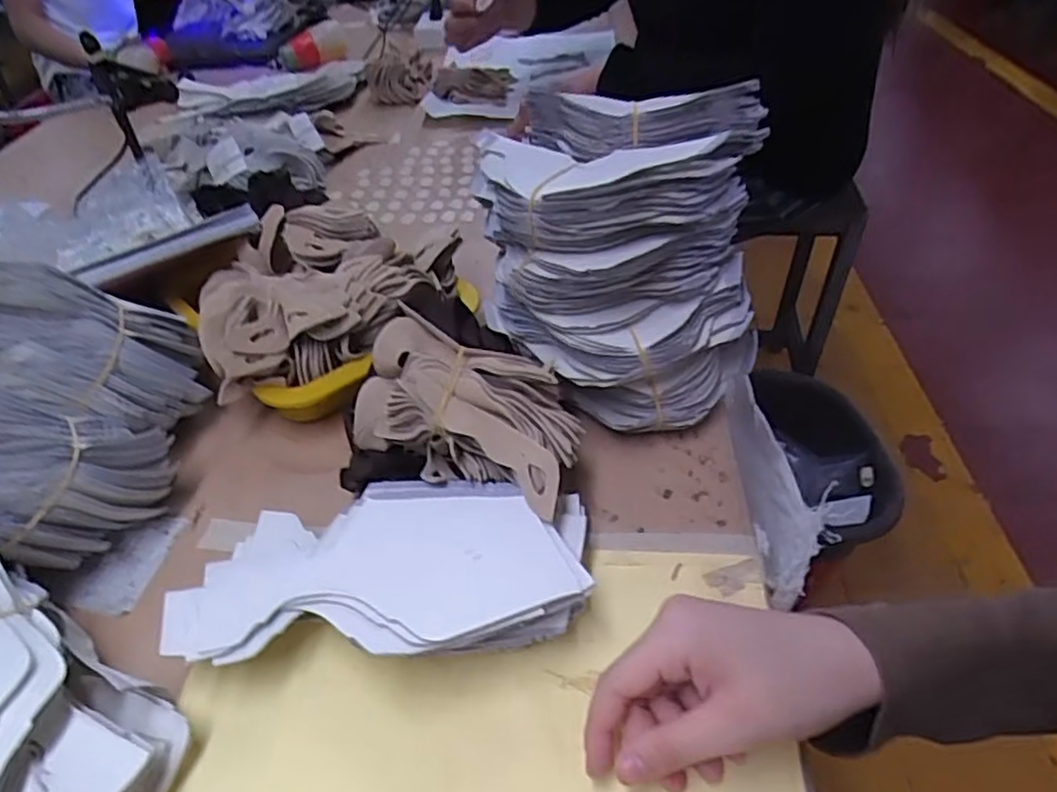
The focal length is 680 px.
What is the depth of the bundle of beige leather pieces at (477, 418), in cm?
42.1
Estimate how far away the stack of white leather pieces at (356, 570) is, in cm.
37.8
